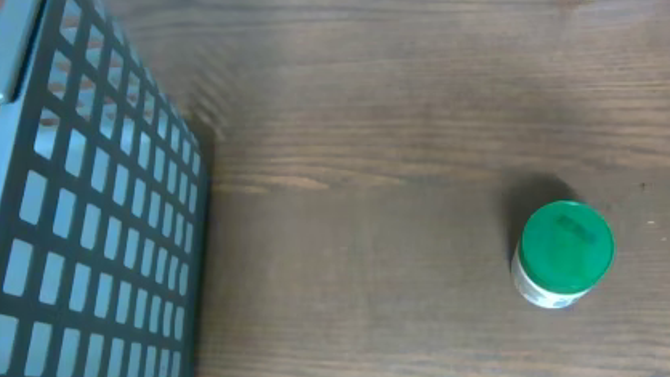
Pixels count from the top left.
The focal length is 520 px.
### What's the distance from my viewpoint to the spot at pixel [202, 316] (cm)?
48.1cm

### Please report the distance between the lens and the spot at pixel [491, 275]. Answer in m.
0.437m

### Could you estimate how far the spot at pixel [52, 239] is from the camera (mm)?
282mm

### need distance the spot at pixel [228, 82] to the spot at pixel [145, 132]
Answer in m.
0.196m

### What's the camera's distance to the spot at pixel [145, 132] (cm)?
39.2cm

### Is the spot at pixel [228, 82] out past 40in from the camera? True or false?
false

